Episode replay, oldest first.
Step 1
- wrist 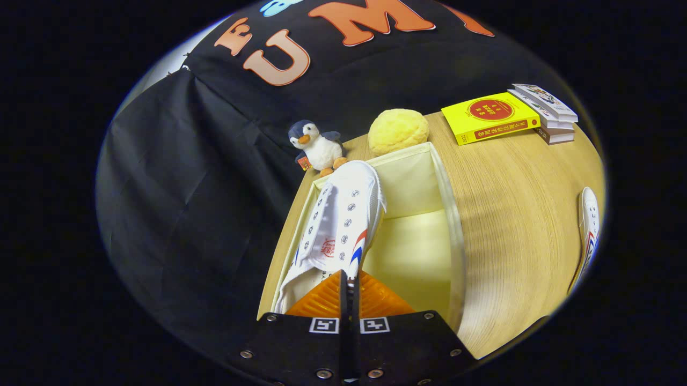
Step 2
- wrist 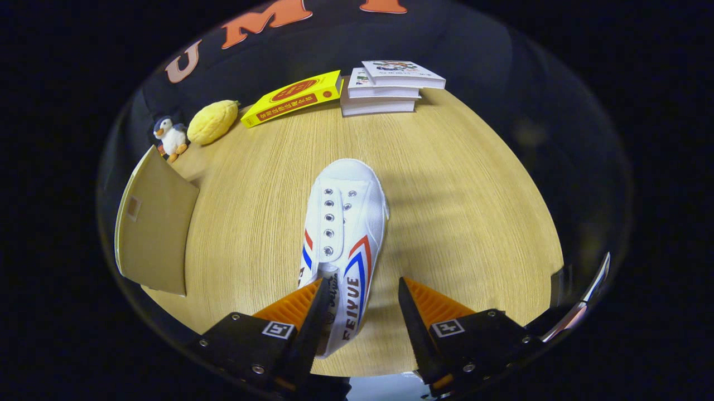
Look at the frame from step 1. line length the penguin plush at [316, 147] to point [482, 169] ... 45.8 centimetres
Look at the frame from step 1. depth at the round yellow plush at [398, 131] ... 36.0 centimetres
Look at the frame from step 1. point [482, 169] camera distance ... 28.5 centimetres
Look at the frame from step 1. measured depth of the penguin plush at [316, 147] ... 52.0 centimetres
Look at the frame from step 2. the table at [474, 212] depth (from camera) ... 20.4 centimetres
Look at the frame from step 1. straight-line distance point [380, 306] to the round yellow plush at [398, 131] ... 38.3 centimetres
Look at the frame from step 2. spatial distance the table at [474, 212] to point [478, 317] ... 17.2 centimetres
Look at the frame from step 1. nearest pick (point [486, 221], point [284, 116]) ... point [486, 221]
